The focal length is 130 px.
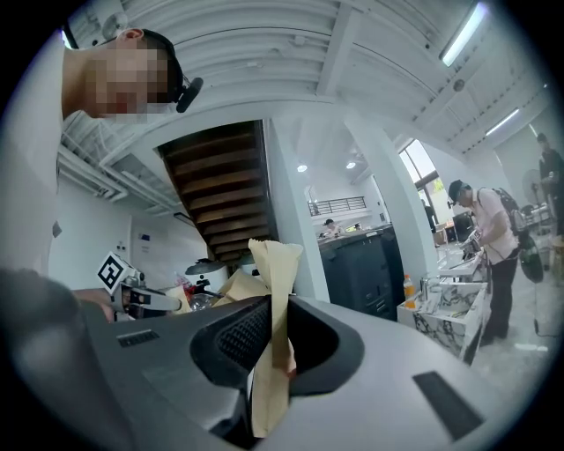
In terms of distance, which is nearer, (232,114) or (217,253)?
(232,114)

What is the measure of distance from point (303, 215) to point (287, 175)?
0.347 m

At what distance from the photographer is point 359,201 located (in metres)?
4.185

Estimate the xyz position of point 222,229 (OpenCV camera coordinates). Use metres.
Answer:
(-1.036, 0.022, 2.165)

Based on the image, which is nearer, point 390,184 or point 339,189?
point 390,184

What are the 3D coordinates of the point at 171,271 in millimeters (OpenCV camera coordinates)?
(-2410, 943, 2301)

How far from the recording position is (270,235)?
2.564 metres

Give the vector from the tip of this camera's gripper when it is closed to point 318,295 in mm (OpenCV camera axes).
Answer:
(246, 397, 709)

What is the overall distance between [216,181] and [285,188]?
1059 millimetres

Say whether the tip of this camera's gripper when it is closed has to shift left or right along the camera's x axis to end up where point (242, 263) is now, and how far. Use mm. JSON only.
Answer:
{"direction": "left", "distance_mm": 504}

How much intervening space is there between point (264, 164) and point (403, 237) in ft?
6.034

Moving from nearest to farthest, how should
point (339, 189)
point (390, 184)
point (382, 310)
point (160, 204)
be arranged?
point (382, 310) < point (390, 184) < point (160, 204) < point (339, 189)

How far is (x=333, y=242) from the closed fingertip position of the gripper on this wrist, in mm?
987

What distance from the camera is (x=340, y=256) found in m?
0.964

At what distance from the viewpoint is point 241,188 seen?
1.864 meters

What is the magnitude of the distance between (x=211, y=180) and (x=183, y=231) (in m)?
1.898

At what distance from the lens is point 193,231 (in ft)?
9.118

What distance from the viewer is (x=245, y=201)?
202.6 cm

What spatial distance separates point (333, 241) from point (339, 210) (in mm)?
3431

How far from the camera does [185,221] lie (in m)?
2.612

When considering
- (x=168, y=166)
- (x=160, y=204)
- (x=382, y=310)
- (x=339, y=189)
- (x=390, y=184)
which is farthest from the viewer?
(x=339, y=189)

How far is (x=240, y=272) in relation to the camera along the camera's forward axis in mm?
920

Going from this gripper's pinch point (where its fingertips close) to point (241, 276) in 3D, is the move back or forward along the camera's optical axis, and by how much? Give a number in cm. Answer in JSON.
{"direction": "forward", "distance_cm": 74.7}

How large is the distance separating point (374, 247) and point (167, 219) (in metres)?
3.723

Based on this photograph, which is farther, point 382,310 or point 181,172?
point 181,172

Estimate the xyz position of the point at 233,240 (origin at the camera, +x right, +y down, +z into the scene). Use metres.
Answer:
(-0.909, 0.221, 2.381)

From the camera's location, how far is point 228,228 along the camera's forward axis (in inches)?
85.96
